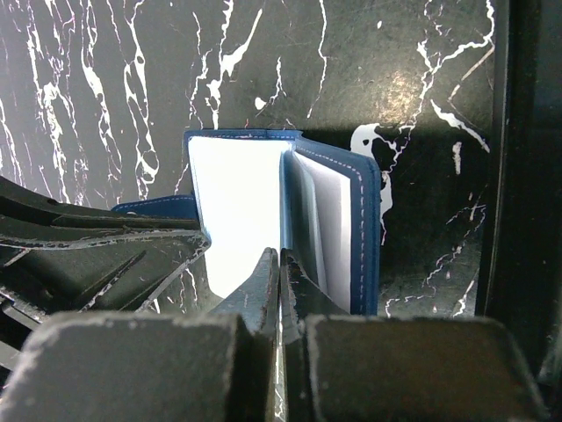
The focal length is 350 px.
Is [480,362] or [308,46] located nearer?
[480,362]

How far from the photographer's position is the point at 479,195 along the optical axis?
0.390ft

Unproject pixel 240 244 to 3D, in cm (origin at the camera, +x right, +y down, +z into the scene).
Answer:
(-2.4, 1.6, 18.8)

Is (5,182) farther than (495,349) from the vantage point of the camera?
Yes

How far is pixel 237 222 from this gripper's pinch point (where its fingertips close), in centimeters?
4.4

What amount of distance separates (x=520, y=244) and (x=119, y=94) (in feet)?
0.80

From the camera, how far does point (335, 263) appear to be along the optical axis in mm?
112

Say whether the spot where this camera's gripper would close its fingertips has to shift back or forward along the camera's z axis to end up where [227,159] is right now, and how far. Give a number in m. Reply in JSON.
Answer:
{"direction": "forward", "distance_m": 0.023}

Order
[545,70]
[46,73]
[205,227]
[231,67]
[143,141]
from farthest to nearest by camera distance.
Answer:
[46,73] → [143,141] → [205,227] → [231,67] → [545,70]

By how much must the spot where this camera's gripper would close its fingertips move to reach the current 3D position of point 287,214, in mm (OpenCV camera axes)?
(3, -20, 6)

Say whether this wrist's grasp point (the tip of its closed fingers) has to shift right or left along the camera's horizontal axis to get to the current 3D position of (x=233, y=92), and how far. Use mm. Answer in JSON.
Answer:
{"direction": "left", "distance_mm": 24}

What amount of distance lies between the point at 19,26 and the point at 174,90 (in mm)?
209

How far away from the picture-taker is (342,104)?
0.456ft

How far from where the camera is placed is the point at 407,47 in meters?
0.12

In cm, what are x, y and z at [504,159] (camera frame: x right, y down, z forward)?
(7.2, -1.8, 11.1)

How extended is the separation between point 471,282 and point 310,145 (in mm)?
80

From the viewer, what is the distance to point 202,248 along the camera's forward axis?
0.20 meters

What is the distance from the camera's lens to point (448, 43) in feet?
0.36

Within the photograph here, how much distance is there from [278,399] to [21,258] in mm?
137

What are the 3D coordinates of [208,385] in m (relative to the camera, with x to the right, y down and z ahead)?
(-0.007, 0.015, 0.031)

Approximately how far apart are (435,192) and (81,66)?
26.2cm

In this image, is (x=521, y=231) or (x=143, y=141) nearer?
(x=521, y=231)

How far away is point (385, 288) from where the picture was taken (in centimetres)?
15.2

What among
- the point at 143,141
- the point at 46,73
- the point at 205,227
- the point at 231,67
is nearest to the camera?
the point at 231,67

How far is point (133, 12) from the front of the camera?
20.0cm

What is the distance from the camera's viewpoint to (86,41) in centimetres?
23.8

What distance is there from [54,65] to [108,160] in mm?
93
